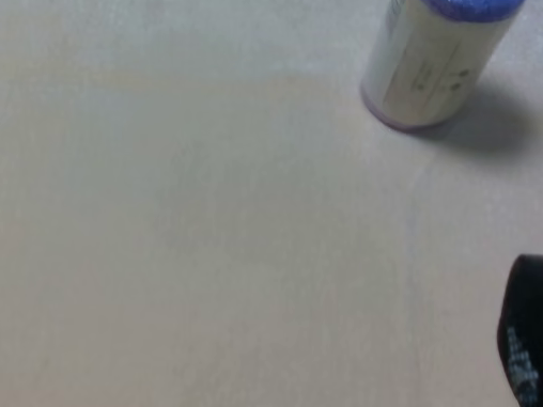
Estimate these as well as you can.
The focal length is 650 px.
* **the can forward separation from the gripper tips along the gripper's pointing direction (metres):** 0.226
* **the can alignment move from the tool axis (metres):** right by 0.119, up by 0.008
